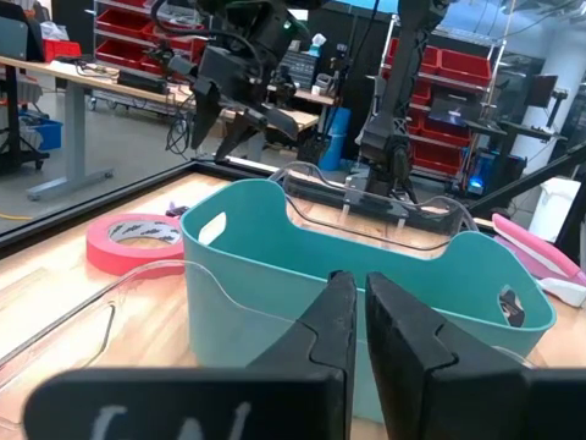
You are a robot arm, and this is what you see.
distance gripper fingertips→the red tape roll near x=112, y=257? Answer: 37.7cm
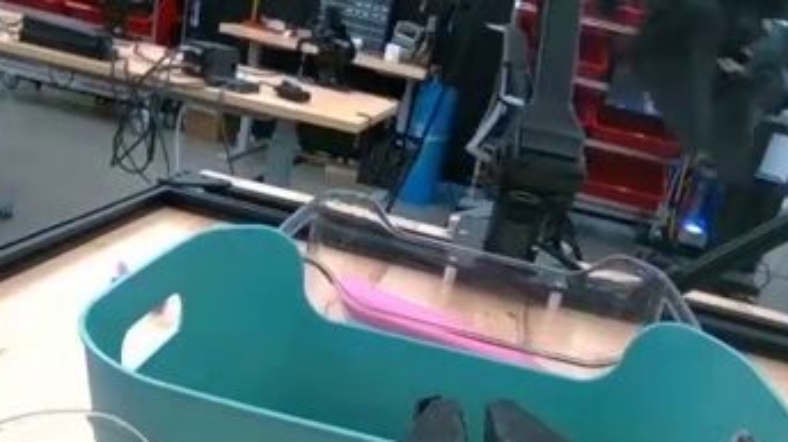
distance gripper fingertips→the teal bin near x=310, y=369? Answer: 31.0cm
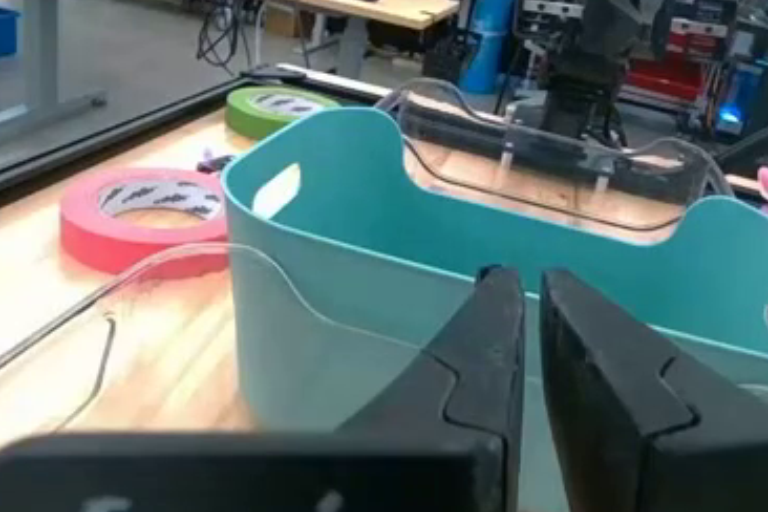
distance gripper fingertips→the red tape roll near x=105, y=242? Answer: 37.7cm
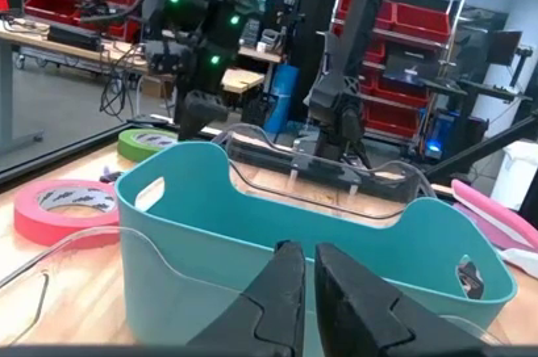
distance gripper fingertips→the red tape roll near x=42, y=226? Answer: 37.8cm
